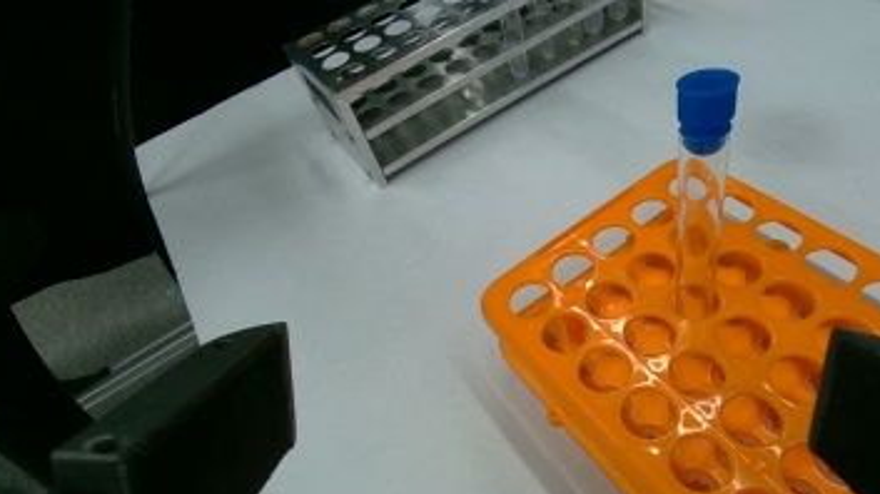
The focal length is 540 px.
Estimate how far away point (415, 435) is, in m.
0.25
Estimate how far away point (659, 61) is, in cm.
39.0
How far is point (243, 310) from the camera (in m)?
0.33
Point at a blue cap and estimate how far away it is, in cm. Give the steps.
Position in the image: (706, 88)
Edge pixels: (707, 71), (707, 153)
Apparent size = 153 - 71 = 82 px
Real size ≈ 2.2 cm
Depth = focal length · real size / apparent size = 540 · 2.2 / 82 = 14.5 cm
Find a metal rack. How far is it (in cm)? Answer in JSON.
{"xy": [412, 68], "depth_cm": 35.3}
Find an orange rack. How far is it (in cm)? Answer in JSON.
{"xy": [676, 392], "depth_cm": 18.0}
